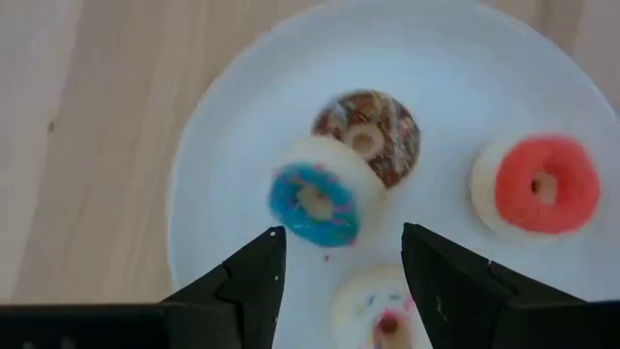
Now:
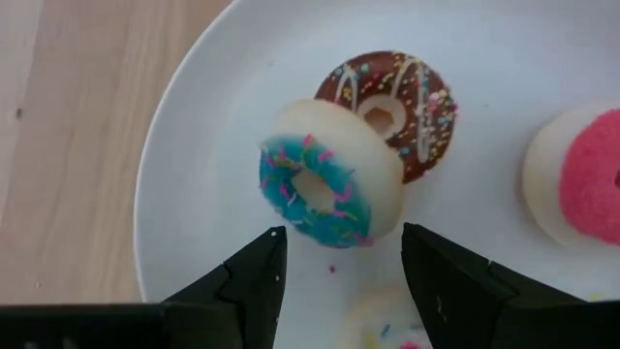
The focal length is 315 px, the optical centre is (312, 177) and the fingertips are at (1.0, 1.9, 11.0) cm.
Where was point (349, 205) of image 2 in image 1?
[345, 214]
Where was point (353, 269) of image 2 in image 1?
[343, 258]
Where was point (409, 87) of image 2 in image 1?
[384, 118]
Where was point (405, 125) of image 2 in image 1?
[383, 145]
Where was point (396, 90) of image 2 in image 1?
[375, 120]
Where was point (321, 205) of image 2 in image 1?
[318, 212]
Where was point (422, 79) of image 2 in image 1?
[394, 112]
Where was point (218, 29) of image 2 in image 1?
[236, 72]
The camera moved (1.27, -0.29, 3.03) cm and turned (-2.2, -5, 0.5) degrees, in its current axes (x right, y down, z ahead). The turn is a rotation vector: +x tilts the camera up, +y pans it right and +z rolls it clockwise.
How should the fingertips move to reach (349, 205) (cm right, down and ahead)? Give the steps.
Same point in image 1: (345, 214)
Lens distortion: small
With the camera's turn undone = (345, 214) rotated by (2.2, 5, -0.5) degrees = (373, 202)
Disparity in x = 373 - 349 = 24 px
Pixels from centre = 373 - 312 = 61 px
Depth = (focal length * move right - pixels from centre * move ahead) / disparity = (315 * 1.27 - 61 * 3.03) / 24 = (400.05 - 184.83) / 24 = 215.22 / 24 = 9.0 cm
Right of the camera = (x - centre x) * depth / focal length = (349 - 312) * 9.0 / 315 = 1.1 cm
Down from the camera = (y - centre y) * depth / focal length = (205 - 177) * 9.0 / 315 = 0.8 cm
From the fingertips = (right, down, depth) - fingertips = (1.1, 0.8, 9.0) - (1.0, 1.9, 11.0) = (0.1, -1.1, -2.0) cm
Between the fingers? maybe
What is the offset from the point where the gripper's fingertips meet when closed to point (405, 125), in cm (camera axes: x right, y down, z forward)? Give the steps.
Same point in image 1: (383, 145)
Lens distortion: small, but the parallax is too slight for a reliable depth
Depth: about 9.8 cm
Right of the camera = (x - centre x) * depth / focal length = (405 - 312) * 9.8 / 315 = 2.9 cm
Down from the camera = (y - centre y) * depth / focal length = (125 - 177) * 9.8 / 315 = -1.6 cm
From the fingertips = (right, down, depth) - fingertips = (2.9, -1.6, 9.8) - (1.0, 1.9, 11.0) = (1.9, -3.5, -1.2) cm
Between the fingers? no
